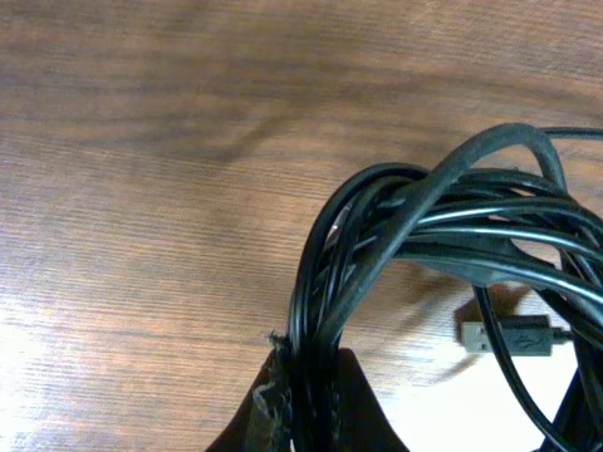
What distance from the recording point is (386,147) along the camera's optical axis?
13.6cm

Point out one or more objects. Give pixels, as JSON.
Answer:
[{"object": "flat metal connector", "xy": [509, 338]}]

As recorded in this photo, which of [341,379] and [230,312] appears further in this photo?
[230,312]

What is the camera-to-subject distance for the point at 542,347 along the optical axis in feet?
0.462

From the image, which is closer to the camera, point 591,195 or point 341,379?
point 341,379

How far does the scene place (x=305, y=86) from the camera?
0.434 ft

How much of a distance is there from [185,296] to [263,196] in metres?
0.044

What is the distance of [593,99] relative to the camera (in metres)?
0.137

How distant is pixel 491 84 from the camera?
13.5 centimetres

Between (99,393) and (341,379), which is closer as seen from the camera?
(341,379)

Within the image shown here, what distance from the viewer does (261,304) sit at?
0.468ft

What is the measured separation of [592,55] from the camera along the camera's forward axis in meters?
0.135

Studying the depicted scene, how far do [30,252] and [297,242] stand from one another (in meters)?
0.087

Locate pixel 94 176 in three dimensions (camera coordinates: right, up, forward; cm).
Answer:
(-6.6, 1.6, 13.4)

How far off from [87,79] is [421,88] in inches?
4.19

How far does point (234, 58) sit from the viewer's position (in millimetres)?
130

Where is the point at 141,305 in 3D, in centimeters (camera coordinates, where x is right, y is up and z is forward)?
(-5.4, -2.7, 14.1)

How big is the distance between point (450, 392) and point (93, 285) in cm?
13.4
